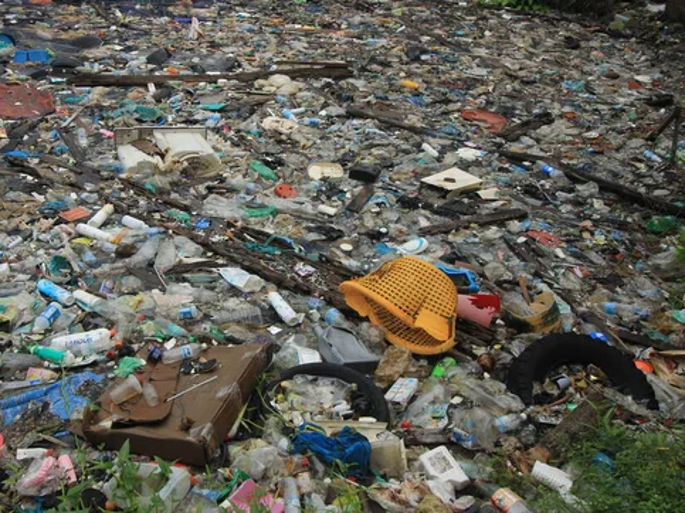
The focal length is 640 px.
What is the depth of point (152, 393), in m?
2.85
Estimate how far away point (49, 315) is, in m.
3.49
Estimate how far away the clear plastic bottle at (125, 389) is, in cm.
285.4
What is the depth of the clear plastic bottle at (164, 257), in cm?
416.6
